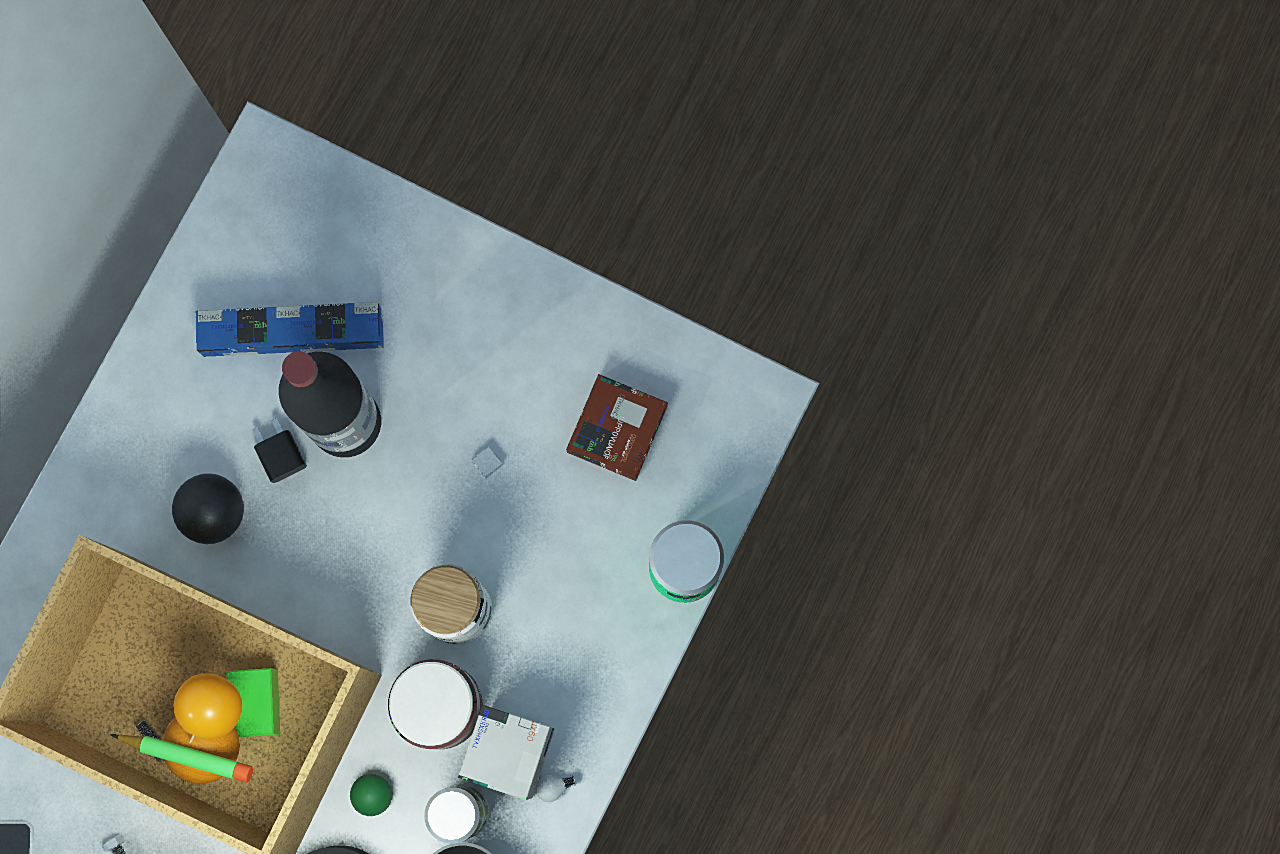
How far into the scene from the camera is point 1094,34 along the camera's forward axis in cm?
285.8

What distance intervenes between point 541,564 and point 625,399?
0.192 metres

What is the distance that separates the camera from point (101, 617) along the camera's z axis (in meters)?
2.122

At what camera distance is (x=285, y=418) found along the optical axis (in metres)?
2.159

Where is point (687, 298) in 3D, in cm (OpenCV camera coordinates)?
(6.5, -17.5, 279.7)

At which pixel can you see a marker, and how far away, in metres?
[189, 757], 1.975 metres

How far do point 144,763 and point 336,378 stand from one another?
0.474 metres

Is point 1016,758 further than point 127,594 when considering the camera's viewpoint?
Yes

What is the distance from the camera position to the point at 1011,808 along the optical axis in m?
2.687

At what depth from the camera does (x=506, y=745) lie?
1986mm

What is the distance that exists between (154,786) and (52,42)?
2.377ft

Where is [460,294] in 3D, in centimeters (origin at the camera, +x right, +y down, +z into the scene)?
(-19.1, -14.1, 218.0)

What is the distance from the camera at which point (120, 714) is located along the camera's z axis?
2.106 meters

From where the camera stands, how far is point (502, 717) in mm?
1990

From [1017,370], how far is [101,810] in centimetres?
134.7

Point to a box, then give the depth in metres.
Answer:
[506,753], 1.985 metres

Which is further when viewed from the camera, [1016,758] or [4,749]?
[1016,758]

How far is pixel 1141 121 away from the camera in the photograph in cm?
283.7

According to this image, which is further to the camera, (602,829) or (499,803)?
(602,829)
